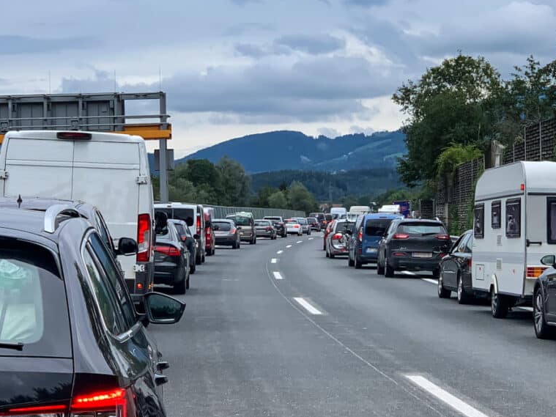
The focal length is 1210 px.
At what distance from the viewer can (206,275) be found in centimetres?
3258

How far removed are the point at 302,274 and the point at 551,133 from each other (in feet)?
31.0

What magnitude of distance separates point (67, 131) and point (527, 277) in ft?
22.5

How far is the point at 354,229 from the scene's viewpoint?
38.3 metres

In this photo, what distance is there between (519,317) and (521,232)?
86.7 inches

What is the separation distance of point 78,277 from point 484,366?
8866mm

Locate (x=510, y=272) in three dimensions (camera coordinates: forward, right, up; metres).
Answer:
(18.16, 3.51, -0.96)

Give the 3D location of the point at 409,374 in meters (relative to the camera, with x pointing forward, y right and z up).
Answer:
(11.40, 1.25, -1.58)

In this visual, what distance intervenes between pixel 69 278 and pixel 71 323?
18cm

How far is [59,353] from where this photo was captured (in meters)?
3.59

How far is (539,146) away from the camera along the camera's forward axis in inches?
1520

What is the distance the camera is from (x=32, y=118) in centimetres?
5013

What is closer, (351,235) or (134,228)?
(134,228)

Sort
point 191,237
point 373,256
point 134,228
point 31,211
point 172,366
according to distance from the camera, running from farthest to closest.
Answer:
point 373,256, point 191,237, point 134,228, point 172,366, point 31,211

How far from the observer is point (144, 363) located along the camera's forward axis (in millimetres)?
4320

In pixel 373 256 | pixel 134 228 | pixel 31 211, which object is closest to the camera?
pixel 31 211

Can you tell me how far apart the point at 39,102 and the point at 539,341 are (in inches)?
1506

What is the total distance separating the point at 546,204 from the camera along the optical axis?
1764 centimetres

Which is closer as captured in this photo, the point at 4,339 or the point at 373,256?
the point at 4,339

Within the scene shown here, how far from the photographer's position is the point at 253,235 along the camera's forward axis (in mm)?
68670

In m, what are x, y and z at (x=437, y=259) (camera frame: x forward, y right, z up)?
(31.15, 4.14, -1.31)

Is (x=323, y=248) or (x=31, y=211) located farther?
(x=323, y=248)

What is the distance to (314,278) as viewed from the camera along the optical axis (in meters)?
31.8
